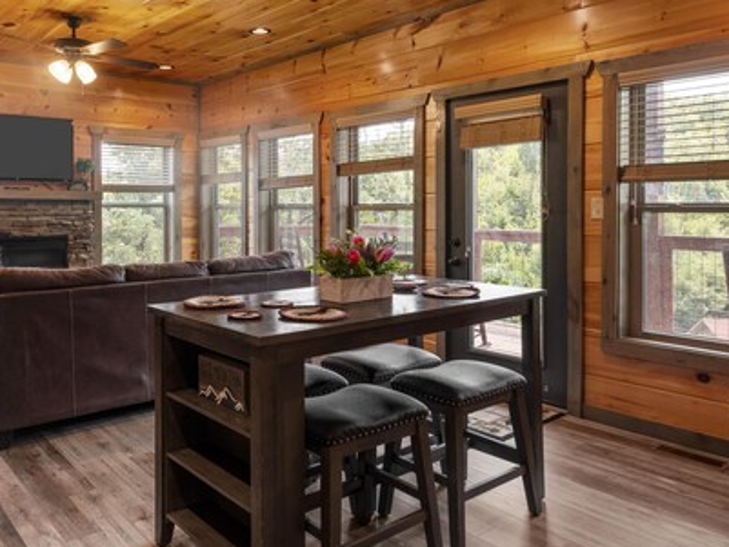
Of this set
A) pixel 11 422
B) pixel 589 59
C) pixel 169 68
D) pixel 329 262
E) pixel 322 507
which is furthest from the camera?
pixel 169 68

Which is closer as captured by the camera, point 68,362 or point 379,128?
point 68,362

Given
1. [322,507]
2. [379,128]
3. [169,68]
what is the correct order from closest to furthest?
[322,507]
[379,128]
[169,68]

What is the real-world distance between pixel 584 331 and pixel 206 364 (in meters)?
2.63

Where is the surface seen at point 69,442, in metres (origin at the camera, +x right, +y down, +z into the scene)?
(-1.62, 0.93, 3.57)

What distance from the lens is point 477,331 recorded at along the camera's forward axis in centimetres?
489

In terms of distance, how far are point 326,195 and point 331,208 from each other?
155 mm

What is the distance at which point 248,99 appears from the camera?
679 cm

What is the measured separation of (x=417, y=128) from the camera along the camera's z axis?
5.05m

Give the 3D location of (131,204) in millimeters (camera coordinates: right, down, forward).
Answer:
(-2551, -757, 7138)

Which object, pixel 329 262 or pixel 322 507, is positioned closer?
pixel 322 507

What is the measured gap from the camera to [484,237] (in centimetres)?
481

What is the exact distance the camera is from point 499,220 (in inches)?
185

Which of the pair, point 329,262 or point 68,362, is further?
point 68,362

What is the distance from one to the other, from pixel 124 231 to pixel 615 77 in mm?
5165

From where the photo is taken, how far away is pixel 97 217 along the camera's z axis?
6666 mm

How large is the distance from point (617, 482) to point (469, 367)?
1062 millimetres

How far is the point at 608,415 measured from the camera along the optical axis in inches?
162

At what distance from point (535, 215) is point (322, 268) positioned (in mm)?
2233

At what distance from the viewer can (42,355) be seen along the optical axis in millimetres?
3528

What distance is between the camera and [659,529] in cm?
283

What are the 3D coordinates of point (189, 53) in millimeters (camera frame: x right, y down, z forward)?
(-1639, -2062, 6139)

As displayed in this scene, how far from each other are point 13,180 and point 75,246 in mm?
854
